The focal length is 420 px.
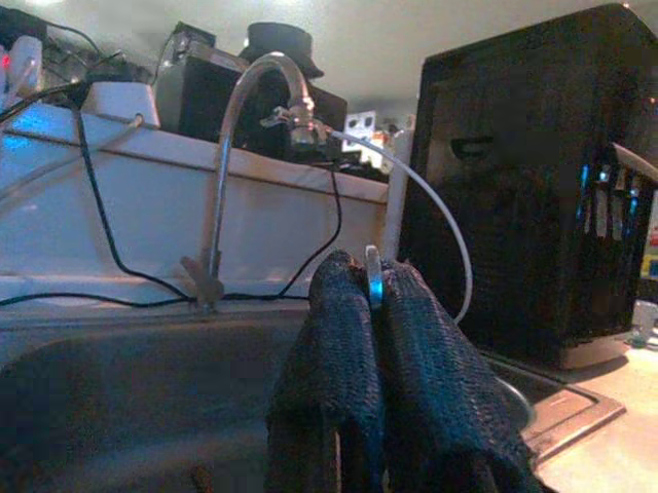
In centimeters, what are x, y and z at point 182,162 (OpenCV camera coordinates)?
(-19.8, -11.7, 55.8)

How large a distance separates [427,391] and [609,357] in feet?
2.137

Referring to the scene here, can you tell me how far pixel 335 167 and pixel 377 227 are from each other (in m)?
0.159

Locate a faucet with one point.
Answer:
(224, 154)

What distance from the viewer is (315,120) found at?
1.463ft

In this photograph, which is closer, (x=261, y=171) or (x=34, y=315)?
(x=34, y=315)

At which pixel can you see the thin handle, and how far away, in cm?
(374, 280), 8.3 cm

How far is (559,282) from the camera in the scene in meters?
0.512

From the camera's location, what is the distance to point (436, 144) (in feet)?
2.147

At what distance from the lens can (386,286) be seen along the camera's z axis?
0.272 feet

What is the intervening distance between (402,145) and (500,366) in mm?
393

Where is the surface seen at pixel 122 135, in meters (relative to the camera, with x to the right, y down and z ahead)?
(-0.253, -0.141, 0.507)

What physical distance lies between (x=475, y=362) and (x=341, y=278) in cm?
3.0

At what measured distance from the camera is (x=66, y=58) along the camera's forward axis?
0.526 m

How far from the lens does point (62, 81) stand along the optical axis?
51.0cm

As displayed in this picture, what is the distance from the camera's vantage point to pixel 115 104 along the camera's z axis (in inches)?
19.08

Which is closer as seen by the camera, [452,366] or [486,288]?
[452,366]

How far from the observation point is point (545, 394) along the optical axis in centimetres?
42.7

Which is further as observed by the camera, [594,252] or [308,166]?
[308,166]
